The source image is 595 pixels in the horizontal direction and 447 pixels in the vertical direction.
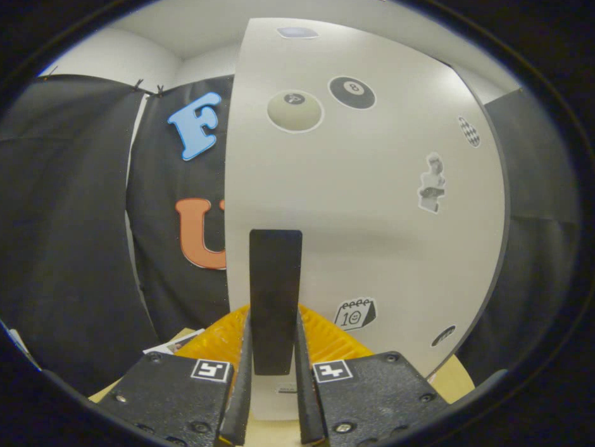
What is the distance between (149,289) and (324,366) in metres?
1.10

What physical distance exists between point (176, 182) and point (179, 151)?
159 millimetres

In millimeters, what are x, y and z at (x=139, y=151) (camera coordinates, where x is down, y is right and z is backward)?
(-420, -755, -710)

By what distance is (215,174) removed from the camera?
73.2 cm

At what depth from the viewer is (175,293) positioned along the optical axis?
2.555ft

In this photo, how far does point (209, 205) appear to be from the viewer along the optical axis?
2.429ft

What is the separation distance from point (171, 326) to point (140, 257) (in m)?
0.46

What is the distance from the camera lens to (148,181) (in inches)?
28.72

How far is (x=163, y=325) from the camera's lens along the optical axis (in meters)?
0.81

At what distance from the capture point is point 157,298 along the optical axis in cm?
78.8

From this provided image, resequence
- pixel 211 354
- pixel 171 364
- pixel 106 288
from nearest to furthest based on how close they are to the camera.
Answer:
pixel 171 364
pixel 211 354
pixel 106 288

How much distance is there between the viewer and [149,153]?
0.72m

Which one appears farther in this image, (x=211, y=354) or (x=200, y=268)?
(x=200, y=268)

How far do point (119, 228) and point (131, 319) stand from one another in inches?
22.26

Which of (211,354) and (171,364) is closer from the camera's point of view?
(171,364)

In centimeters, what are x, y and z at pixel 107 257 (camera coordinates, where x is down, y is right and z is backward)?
(17.5, -85.4, -60.9)

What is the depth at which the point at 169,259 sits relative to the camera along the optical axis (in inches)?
30.10

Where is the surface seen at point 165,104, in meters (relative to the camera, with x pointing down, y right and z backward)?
(-0.716, -0.643, -0.694)

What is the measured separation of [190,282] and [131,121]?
991 millimetres

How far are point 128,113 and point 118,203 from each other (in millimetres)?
558

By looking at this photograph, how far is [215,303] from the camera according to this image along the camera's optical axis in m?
0.76

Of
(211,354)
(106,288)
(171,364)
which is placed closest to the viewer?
(171,364)

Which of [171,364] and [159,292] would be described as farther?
[159,292]
